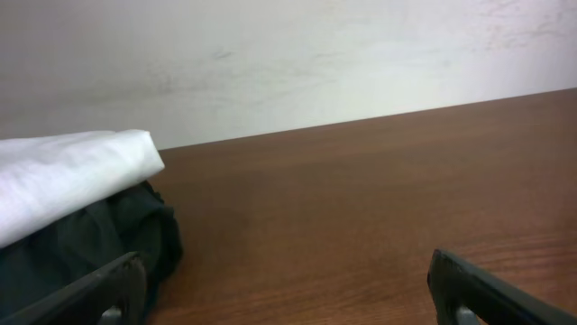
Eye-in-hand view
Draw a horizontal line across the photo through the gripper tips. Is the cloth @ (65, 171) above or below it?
Above
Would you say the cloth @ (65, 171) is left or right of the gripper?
Left
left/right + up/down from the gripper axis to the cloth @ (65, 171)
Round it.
Left 7 inches, down 1 inch
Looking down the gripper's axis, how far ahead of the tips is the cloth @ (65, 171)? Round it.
Approximately 5 inches
